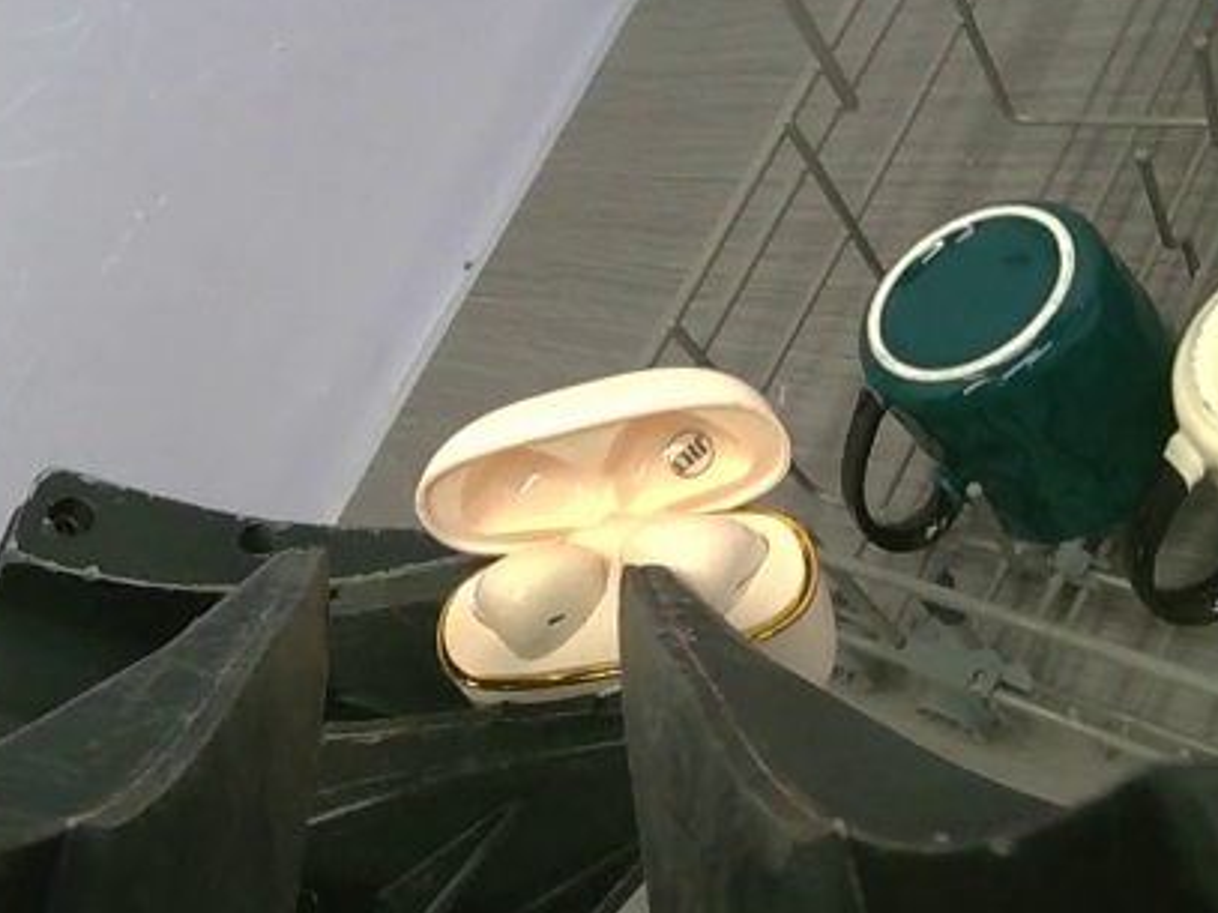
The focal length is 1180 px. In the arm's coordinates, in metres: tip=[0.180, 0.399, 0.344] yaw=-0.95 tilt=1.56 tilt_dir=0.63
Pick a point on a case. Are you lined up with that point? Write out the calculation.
Case: at (576, 465)
Going straight down, the gripper lands at: (518, 636)
Error right in the image ≈ 0.013 m
Error up in the image ≈ 0.020 m
Image right, in the arm's axes = (cos(yaw), sin(yaw)) = (cos(-0.95), sin(-0.95)) = (0.582, -0.813)
Image up, in the arm's axes = (-sin(yaw), cos(yaw)) = (0.813, 0.582)
Move = error right × image right + error up × image up = 0.013 × (0.582, -0.813) + 0.020 × (0.813, 0.582) = (0.024, 0.001) m
Goal = tip + move = (0.180, 0.399) + (0.024, 0.001) = (0.204, 0.400) m
Length of the move = √(0.024² + 0.001²) = 0.024 m
Lined up (within 0.02 m)? 0.024 ≥ 0.02, so no
